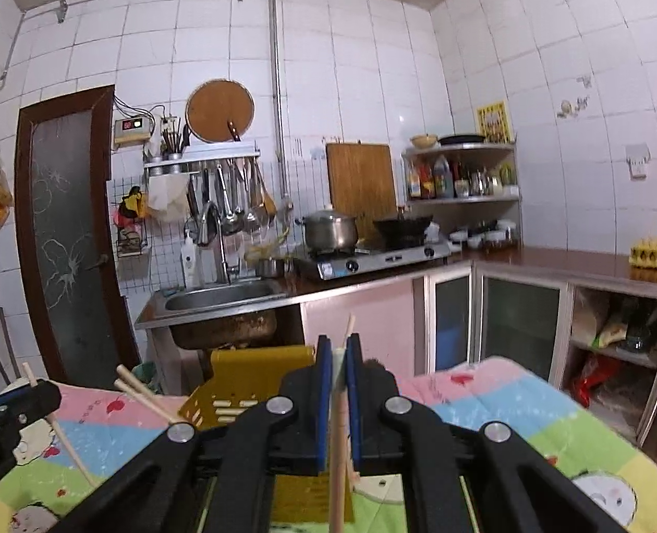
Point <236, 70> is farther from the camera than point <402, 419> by 1.42 m.
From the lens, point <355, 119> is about 1.81 m away.
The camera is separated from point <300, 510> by 0.24 m.
